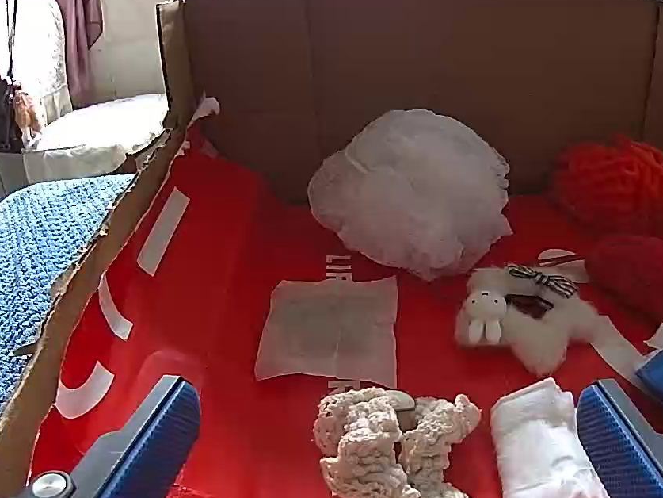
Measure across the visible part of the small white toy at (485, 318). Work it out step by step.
True span ~ 2.0 cm
Edge pixels: (485, 289), (485, 340)
Span in pixels = 340 - 289 = 51 px
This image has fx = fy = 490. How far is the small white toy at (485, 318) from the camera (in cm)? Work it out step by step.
Depth = focal length * true span / span in pixels = 490 * 2.0 / 51 = 19.2 cm
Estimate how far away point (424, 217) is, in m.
0.21
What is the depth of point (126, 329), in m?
0.16
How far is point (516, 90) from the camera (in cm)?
26.6
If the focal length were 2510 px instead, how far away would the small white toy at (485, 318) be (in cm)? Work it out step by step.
Depth = focal length * true span / span in pixels = 2510 * 2.0 / 51 = 98.4 cm
